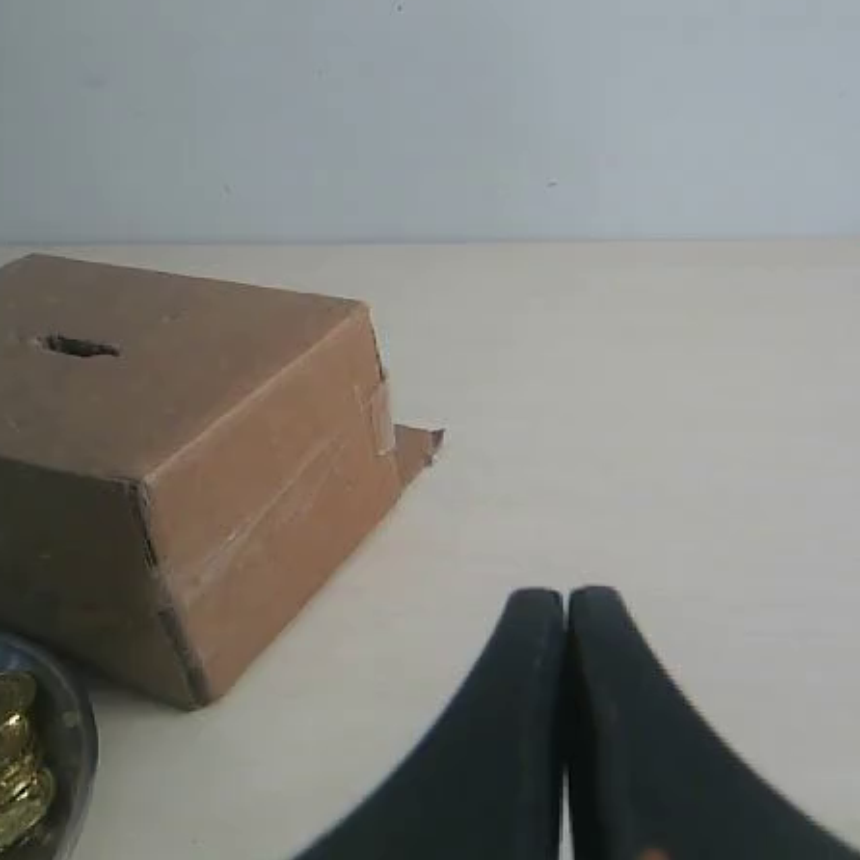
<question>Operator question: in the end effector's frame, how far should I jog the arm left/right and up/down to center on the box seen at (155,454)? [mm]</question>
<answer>127 millimeters to the left; 51 millimeters down</answer>
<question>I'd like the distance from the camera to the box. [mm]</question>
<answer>about 305 millimeters</answer>
